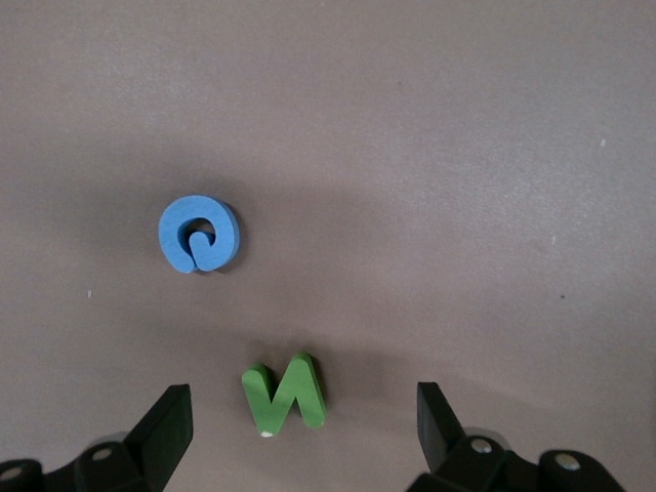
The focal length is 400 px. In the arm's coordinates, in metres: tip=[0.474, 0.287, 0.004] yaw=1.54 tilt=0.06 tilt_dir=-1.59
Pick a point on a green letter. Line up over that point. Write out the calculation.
Green letter: pixel (299, 384)
Going straight down, the gripper lands at: (305, 388)
Gap right in the image ~ -0.002 m
Gap up in the image ~ 0.002 m
Image right, in the arm's axes = (cos(yaw), sin(yaw)) = (cos(1.54), sin(1.54)) = (0.031, 1.000)
Image up, in the arm's axes = (-sin(yaw), cos(yaw)) = (-1.000, 0.031)
Move = gap right * image right + gap up * image up = -0.002 * (0.031, 1.000) + 0.002 * (-1.000, 0.031) = (-0.002, -0.002) m
New position = tip + move = (0.474, 0.287) + (-0.002, -0.002) = (0.472, 0.285) m
Distance to move = sqrt((-0.002)**2 + (-0.002)**2) = 0.003 m
Lined up to begin with (within 0.02 m)? 0.003 < 0.02, so yes
